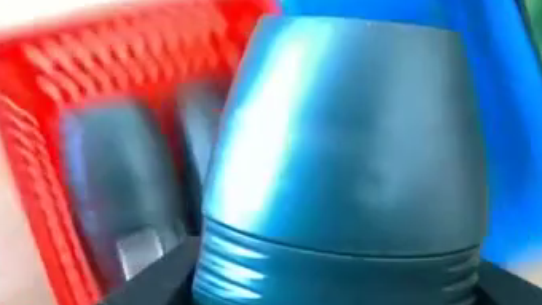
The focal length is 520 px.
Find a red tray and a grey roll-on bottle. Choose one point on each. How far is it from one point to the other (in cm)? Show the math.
Red tray: pixel (158, 40), depth: about 23.9 cm
Grey roll-on bottle: pixel (346, 190), depth: about 6.9 cm
Gap in the image plane: about 8.7 cm
Depth gap = 23.9 - 6.9 = 17.0 cm
Total distance = sqrt(gap in the image plane^2 + depth gap^2) = sqrt(8.7^2 + 17.0^2) = 19.1 cm
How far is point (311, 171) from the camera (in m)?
0.07
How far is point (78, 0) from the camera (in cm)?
25.7
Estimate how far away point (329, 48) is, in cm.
7.2
